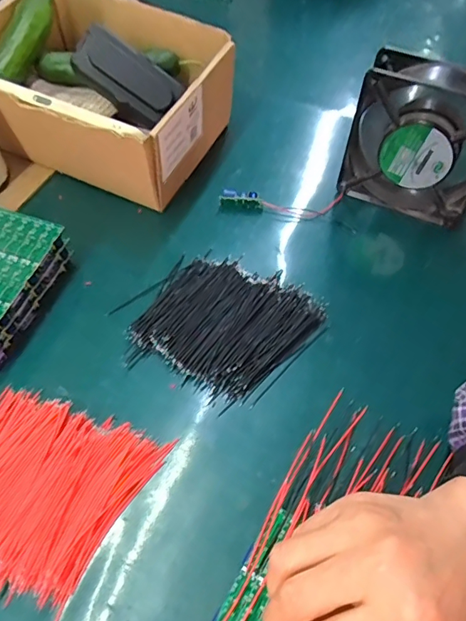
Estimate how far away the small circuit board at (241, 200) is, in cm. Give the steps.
Edges: (219, 198), (262, 202)
Physical size ~ 4.2 cm
Apparent size = sqrt((262 - 219)**2 + (202 - 198)**2) = 43 px
Focal length ~ 460 px
Depth = focal length * physical size / apparent size = 460 * 4.2 / 43 = 44.9 cm
